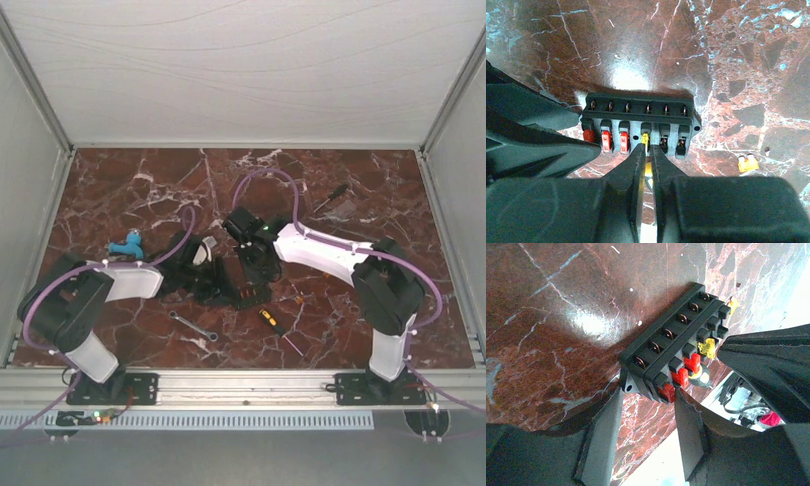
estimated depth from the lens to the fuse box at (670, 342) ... 137 mm.
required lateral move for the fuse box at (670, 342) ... Right.
